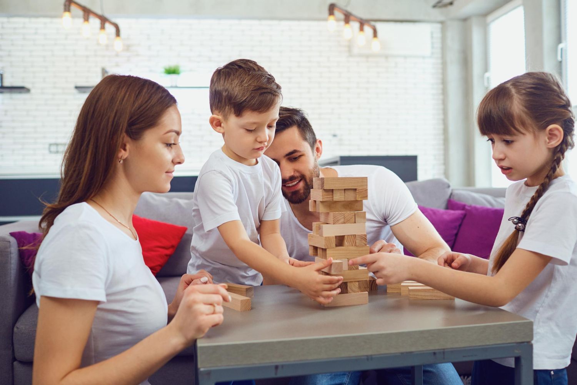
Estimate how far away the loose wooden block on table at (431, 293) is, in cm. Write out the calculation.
Endpoints: (408, 296), (453, 297)
True size ≈ 11.3 cm
Size in pixels = √((453 − 408)² + (297 − 296)²) = 45 px
Focal length ≈ 510 px
Depth = focal length × true size / size in pixels = 510 × 11.3 / 45 = 128.1 cm
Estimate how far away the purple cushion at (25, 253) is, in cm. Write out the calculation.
Endpoints: (13, 231), (30, 275)
True size ≈ 22.4 cm
Size in pixels = √((30 − 13)² + (275 − 231)²) = 47 px
Depth = focal length × true size / size in pixels = 510 × 22.4 / 47 = 243.1 cm
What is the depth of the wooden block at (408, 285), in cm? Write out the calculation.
Endpoints: (401, 295), (422, 284)
True size ≈ 6.2 cm
Size in pixels = √((422 − 401)² + (295 − 284)²) = 24 px
Depth = focal length × true size / size in pixels = 510 × 6.2 / 24 = 131.8 cm
